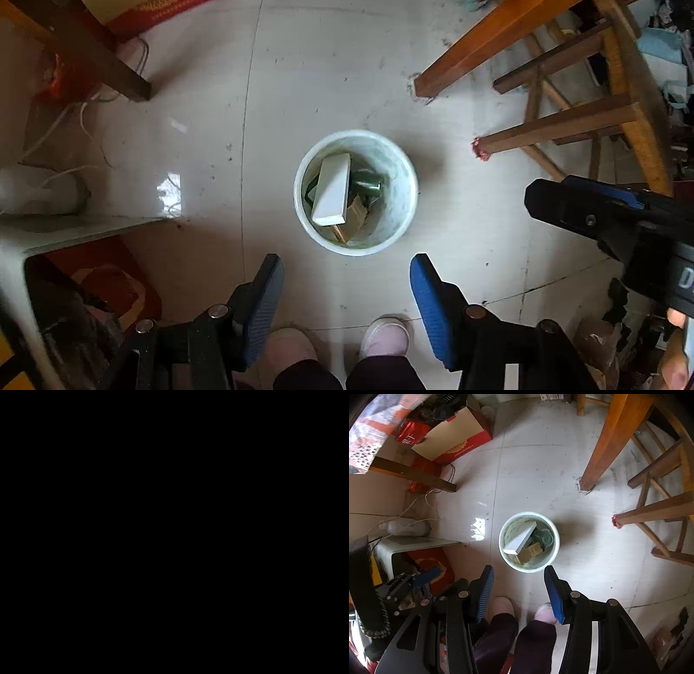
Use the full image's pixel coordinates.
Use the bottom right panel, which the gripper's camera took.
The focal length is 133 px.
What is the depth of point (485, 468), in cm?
60.8
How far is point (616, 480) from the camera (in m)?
0.441
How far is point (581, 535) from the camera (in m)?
0.502
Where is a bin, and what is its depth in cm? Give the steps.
Position in the image: (555, 553)
Edge pixels: (504, 523), (553, 560)
Span in the image = sqrt((553 - 504)^2 + (560 - 523)^2) = 61 px
Actual span: about 18.2 cm
Depth = focal length * actual span / span in the image = 133 * 18.2 / 61 = 39.7 cm
